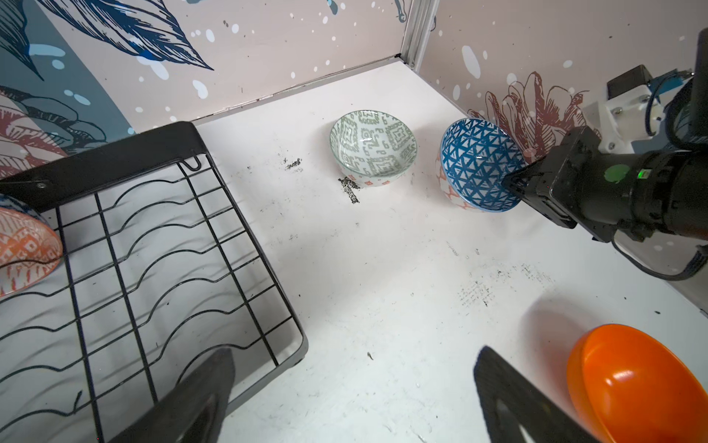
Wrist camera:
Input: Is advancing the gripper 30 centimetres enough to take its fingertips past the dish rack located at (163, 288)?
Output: Yes
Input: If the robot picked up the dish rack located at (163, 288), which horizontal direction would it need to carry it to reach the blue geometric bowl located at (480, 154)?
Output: right
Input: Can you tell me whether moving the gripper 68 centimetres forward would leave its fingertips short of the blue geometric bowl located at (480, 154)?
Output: No
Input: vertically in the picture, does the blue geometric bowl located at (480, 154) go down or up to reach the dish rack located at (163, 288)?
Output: down
